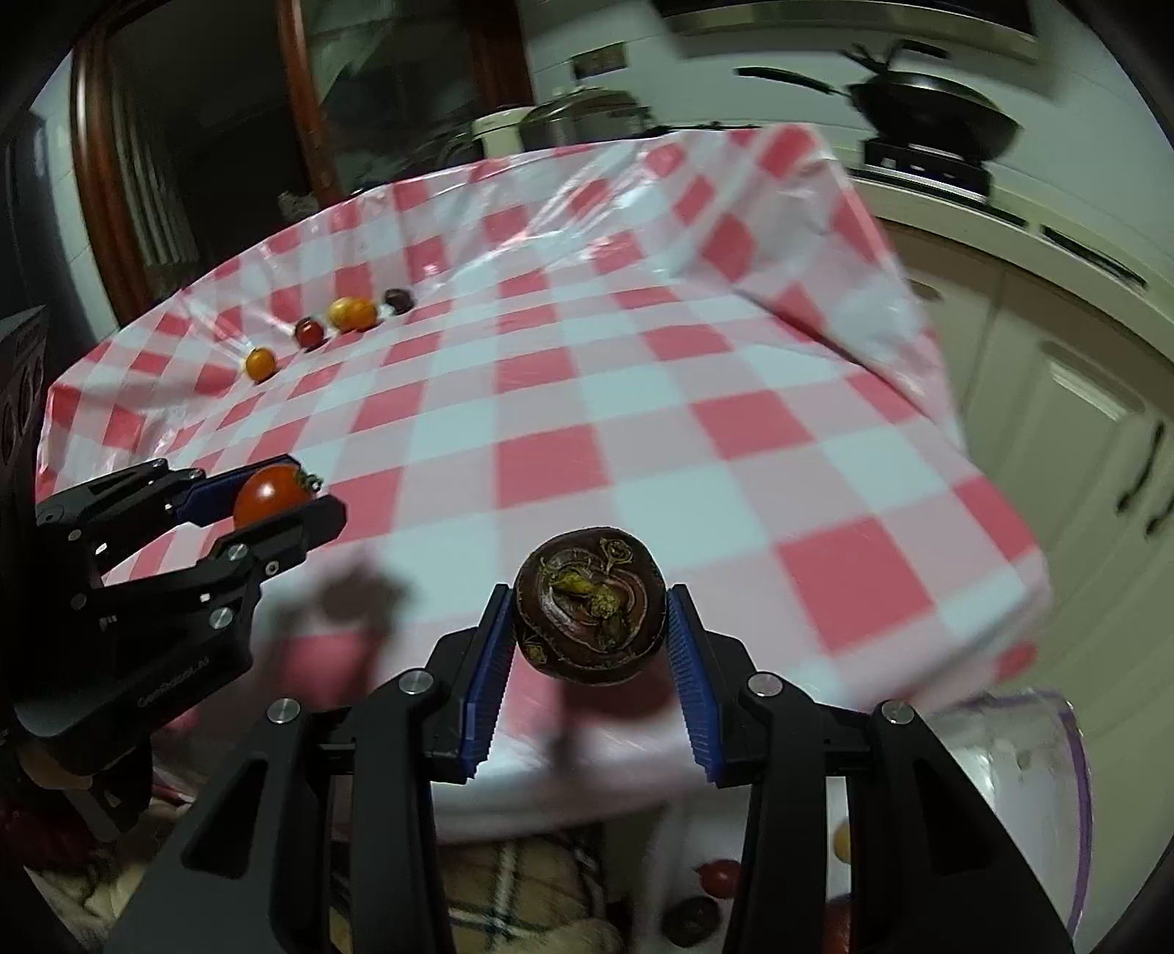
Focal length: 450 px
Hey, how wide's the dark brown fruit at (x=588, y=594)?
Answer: approx. 3.7 centimetres
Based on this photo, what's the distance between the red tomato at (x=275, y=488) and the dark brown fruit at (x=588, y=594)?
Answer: approx. 10.4 centimetres
